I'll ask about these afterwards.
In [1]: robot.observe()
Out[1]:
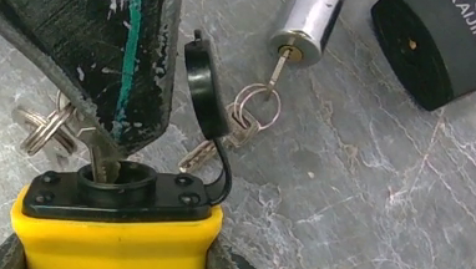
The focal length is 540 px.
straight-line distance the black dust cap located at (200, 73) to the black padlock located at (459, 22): 18 centimetres
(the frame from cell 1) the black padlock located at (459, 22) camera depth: 26 centimetres
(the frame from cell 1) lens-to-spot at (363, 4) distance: 29 centimetres
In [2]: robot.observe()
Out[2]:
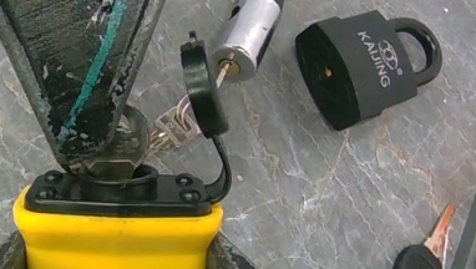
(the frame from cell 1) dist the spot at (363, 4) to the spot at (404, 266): 13 centimetres
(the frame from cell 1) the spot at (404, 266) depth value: 26 centimetres
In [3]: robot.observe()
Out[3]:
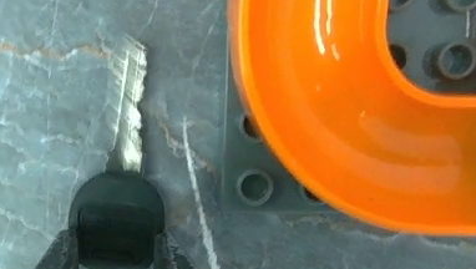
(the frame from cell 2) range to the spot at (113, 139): 12 centimetres
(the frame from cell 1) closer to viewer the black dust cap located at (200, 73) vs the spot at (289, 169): the black dust cap located at (200, 73)
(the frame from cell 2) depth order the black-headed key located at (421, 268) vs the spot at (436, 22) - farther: the spot at (436, 22)
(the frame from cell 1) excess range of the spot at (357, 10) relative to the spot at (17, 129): 6 centimetres
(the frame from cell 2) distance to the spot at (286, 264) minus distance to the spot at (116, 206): 16 centimetres
